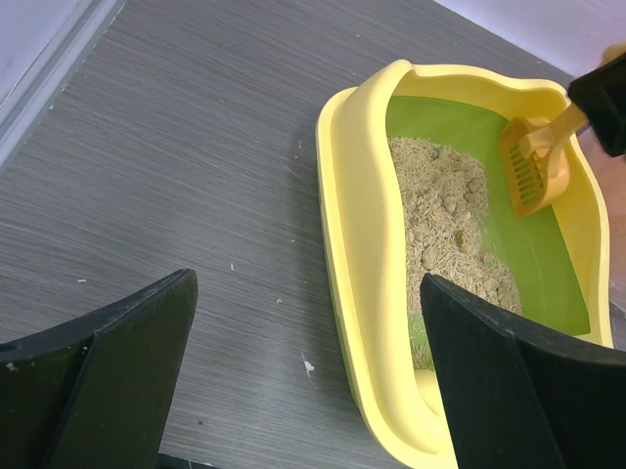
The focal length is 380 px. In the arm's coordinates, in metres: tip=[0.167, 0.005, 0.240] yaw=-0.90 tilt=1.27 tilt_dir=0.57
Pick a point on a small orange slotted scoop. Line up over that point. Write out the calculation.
Small orange slotted scoop: at (533, 168)
Where the gripper would land: (230, 339)
Gap right in the picture ≈ 0.289 m
Gap up in the picture ≈ 0.178 m
Picture right, in the arm's axes = (cos(yaw), sin(yaw)) = (cos(-0.90), sin(-0.90)) = (0.622, -0.783)
Picture up, in the arm's axes = (-sin(yaw), cos(yaw)) = (0.783, 0.622)
Move = gap right × picture right + gap up × picture up = 0.289 × (0.622, -0.783) + 0.178 × (0.783, 0.622) = (0.319, -0.116) m
New position = tip + move = (0.167, 0.005) + (0.319, -0.116) = (0.486, -0.111) m
Length of the move = √(0.319² + (-0.116)²) = 0.339 m
Lined up before the move (within 0.02 m)? 0.339 ≥ 0.02, so no
